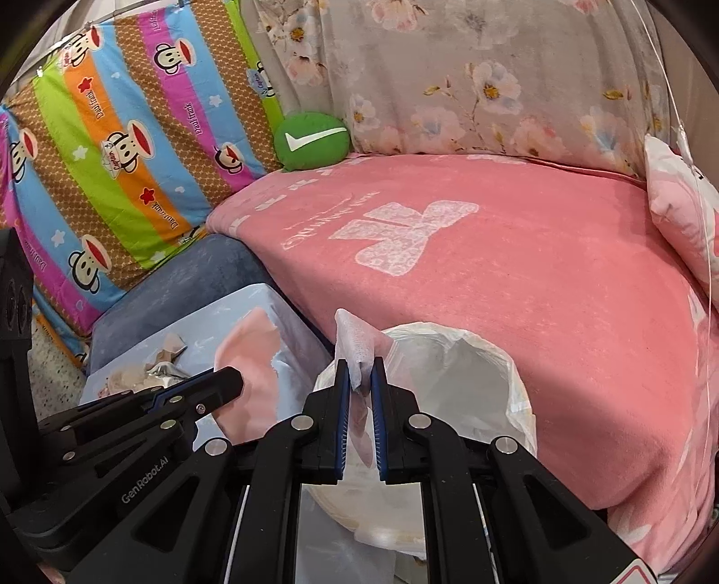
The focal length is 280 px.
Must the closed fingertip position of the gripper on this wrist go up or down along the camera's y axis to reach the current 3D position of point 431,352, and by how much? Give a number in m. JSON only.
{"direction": "down", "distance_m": 0.028}

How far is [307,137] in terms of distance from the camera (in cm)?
108.3

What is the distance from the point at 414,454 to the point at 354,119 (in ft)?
4.034

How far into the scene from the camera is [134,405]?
109 millimetres

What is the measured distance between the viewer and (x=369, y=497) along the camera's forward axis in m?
0.220

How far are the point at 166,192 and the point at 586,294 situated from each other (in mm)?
1274

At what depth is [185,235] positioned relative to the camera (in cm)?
99.5

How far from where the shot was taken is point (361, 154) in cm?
115.0

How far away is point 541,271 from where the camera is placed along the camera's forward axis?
13.21 inches

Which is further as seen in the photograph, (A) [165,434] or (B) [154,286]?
(B) [154,286]

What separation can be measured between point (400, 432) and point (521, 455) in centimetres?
3.8

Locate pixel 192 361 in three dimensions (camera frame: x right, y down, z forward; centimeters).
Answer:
(-31.1, 11.0, 43.6)

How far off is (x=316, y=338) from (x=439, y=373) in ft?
1.082

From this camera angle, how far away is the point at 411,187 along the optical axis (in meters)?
0.663

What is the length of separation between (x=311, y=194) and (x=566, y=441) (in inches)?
34.49

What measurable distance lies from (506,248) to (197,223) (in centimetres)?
115.5

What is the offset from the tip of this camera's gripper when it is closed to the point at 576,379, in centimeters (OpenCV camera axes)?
(22.2, 4.4, 8.8)

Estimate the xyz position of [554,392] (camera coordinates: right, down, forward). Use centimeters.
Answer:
(20.8, 9.8, 23.6)

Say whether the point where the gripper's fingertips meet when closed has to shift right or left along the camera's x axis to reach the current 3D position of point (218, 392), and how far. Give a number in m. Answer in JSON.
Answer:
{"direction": "left", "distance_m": 0.077}

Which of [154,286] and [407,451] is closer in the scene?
[407,451]

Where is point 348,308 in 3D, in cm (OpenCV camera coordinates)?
(-2.3, 1.2, 47.8)

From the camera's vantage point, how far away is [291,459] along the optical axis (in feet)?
0.212

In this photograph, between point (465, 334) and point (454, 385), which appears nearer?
point (465, 334)

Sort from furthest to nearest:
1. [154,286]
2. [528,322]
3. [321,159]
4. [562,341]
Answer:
[321,159] → [154,286] → [528,322] → [562,341]

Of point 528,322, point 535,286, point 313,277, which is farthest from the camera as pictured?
point 313,277

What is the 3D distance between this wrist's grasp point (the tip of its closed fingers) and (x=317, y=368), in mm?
435

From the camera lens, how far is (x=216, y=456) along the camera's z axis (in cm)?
6.1
